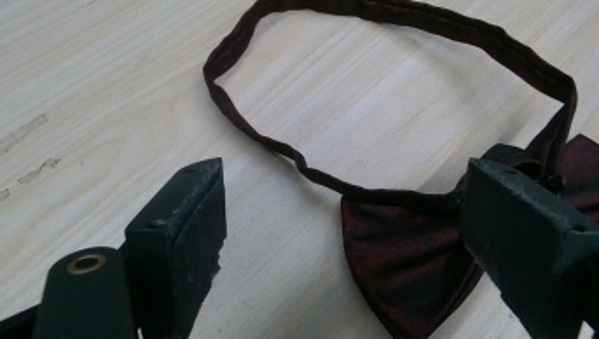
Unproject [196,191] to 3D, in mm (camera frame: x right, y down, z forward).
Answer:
(-22, 5, 83)

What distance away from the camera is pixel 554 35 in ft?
0.629

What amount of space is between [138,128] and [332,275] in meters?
0.110

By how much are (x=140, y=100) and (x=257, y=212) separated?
8.3 cm

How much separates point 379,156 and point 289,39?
0.081 m

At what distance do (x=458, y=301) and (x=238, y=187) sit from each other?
0.094 m

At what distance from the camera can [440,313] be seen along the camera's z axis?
12.6cm

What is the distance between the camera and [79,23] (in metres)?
0.210

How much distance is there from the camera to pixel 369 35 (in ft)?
0.645

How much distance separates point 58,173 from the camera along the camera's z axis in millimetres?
169

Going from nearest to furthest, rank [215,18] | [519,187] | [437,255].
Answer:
[519,187], [437,255], [215,18]

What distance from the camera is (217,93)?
177 millimetres

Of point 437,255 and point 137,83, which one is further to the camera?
point 137,83

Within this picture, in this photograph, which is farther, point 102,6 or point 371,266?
point 102,6

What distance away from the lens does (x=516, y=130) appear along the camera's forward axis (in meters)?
0.168

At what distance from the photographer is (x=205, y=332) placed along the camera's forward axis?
0.137m

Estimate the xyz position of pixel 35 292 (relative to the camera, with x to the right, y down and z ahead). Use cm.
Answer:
(-10.0, 4.7, 14.7)

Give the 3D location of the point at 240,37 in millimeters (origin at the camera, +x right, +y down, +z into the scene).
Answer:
(-30, -67, 191)

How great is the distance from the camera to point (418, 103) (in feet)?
0.578

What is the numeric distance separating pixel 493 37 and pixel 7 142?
0.743 ft

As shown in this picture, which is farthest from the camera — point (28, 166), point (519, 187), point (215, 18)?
point (215, 18)

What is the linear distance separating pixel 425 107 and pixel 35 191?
17.7 cm

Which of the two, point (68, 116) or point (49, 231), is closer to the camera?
point (49, 231)
